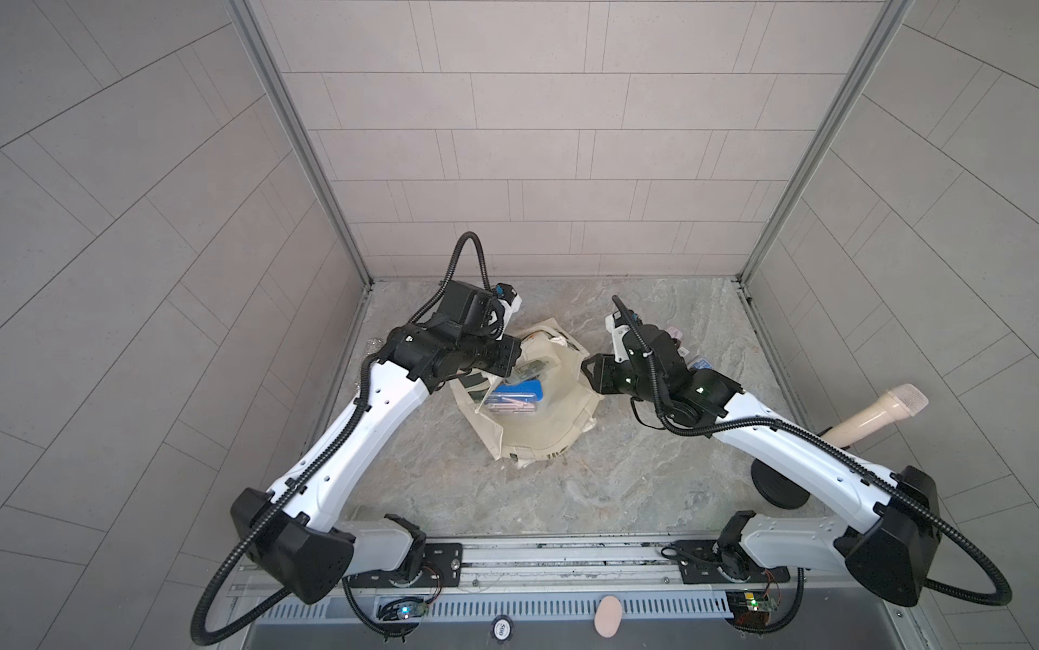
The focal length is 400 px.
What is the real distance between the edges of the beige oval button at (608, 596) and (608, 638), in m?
0.06
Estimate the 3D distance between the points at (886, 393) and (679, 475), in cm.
39.7
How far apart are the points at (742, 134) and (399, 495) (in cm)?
109.1
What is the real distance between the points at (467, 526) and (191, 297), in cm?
62.9
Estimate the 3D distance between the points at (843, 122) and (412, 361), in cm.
100.8
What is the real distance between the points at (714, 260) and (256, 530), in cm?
120.3
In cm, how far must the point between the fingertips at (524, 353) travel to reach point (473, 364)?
15.3
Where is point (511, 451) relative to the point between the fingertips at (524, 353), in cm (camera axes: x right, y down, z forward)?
-2.4, 18.6, 1.9
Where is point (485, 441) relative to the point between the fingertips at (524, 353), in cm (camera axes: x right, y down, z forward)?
-7.5, 17.2, 3.5
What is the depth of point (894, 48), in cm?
74.8
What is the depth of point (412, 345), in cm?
49.0
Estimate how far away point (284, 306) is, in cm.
88.0
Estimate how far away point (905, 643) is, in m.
0.67
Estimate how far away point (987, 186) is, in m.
0.59
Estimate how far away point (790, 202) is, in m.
1.01
